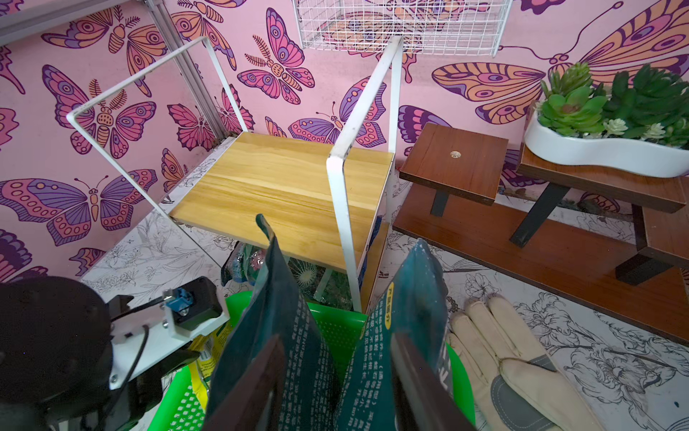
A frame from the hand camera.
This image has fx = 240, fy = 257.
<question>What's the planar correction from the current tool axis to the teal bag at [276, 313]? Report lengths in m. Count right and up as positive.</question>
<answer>-0.042, -0.039</answer>
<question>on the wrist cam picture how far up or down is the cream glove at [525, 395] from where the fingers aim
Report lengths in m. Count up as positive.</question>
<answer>-0.278</answer>
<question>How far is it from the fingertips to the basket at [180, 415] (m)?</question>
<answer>0.360</answer>
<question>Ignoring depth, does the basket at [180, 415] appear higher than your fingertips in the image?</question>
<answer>no</answer>
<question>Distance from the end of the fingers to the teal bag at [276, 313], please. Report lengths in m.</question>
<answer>0.077</answer>
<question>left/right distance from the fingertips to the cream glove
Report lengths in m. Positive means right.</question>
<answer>0.259</answer>
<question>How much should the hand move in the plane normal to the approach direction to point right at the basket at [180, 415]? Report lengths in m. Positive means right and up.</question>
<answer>-0.207, -0.274</answer>
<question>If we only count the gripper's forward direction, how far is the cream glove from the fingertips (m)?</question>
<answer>0.135</answer>
